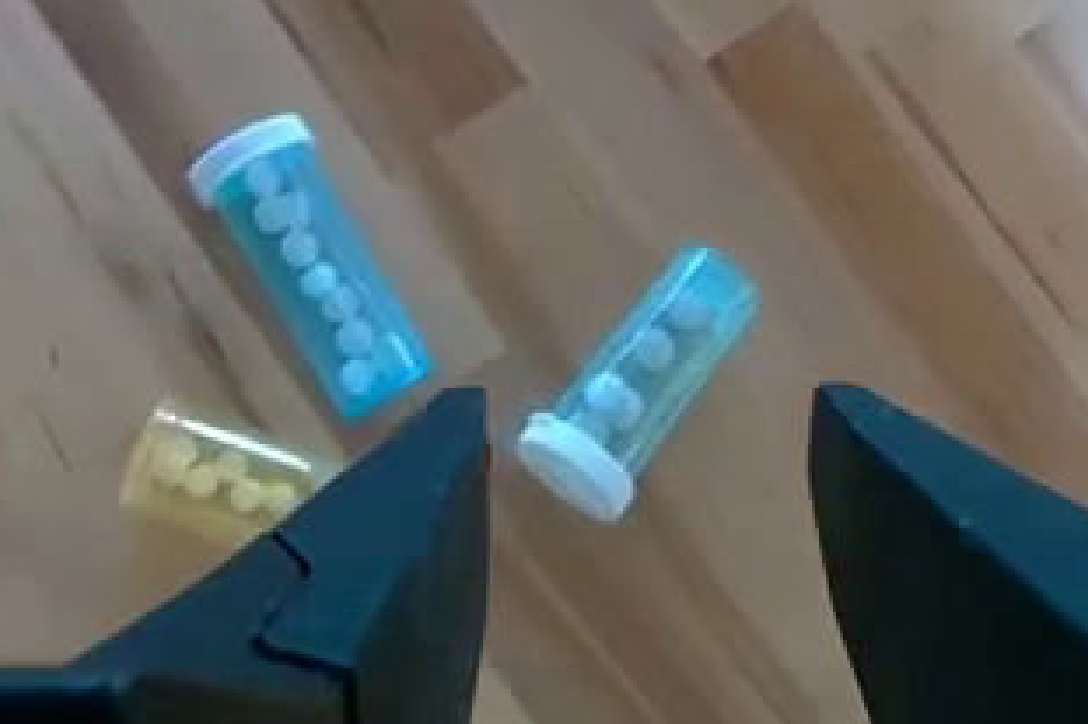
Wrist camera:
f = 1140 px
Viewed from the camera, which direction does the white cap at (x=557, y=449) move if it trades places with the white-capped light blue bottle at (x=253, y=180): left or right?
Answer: left
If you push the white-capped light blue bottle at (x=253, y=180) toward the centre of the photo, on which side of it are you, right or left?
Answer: left
